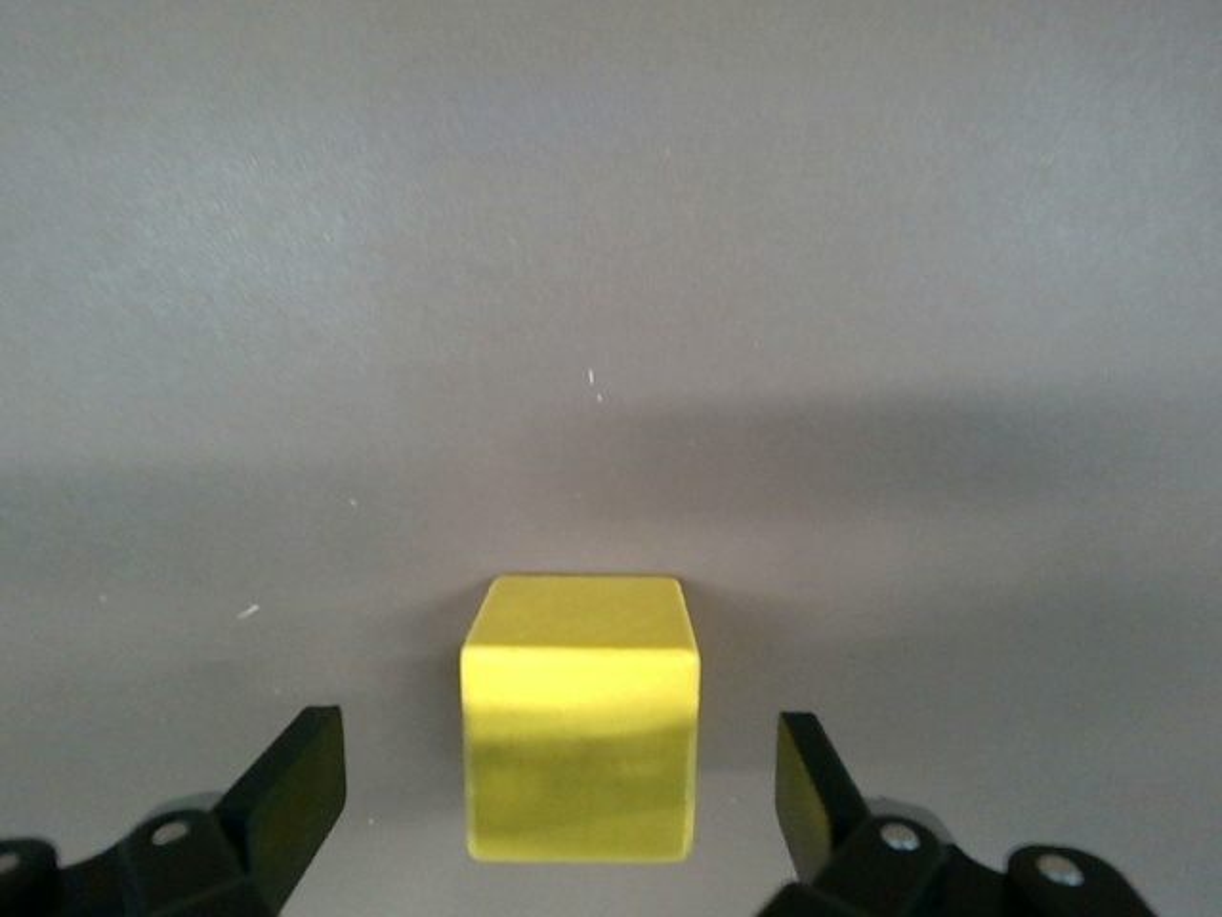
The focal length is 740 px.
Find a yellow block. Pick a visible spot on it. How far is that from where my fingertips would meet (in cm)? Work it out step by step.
Where the fingertips would meet: pixel (567, 730), depth ≈ 16.4 cm
Yellow block: pixel (579, 663), depth ≈ 14.9 cm
Ahead = object depth - fingertip depth = 14.9 - 16.4 = -1.5 cm
Right of the fingertips ≈ 0.3 cm
Down from the fingertips ≈ -1.9 cm
Total distance = sqrt(ahead^2 + right^2 + down^2) = sqrt((-1.5)^2 + 0.3^2 + (-1.9)^2) = 2.4 cm
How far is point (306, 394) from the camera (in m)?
0.19
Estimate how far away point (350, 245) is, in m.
0.18
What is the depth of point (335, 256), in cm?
18.3
